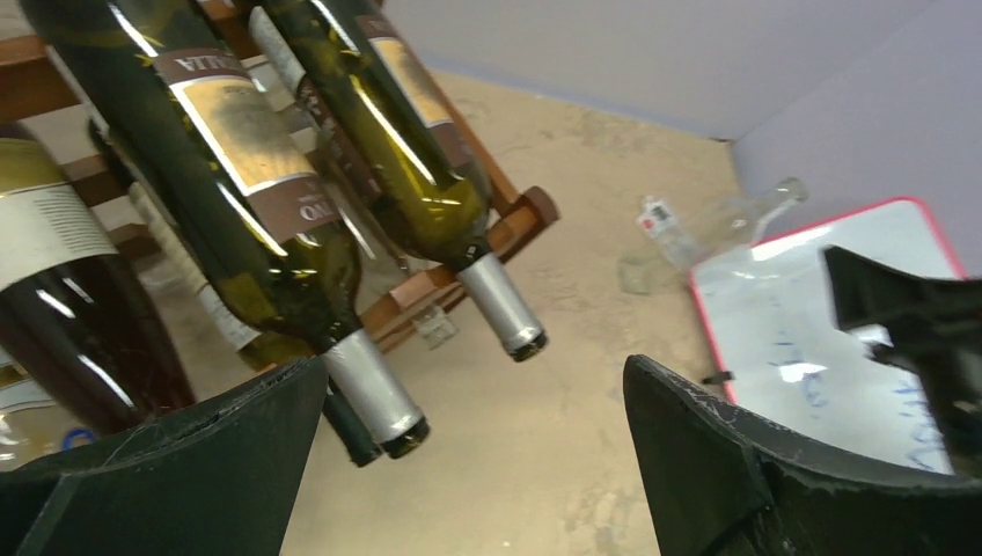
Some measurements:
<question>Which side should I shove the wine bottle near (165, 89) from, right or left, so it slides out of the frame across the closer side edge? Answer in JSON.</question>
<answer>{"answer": "right"}</answer>
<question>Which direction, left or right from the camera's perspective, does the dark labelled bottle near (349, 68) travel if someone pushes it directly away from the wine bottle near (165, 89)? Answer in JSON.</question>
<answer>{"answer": "right"}</answer>
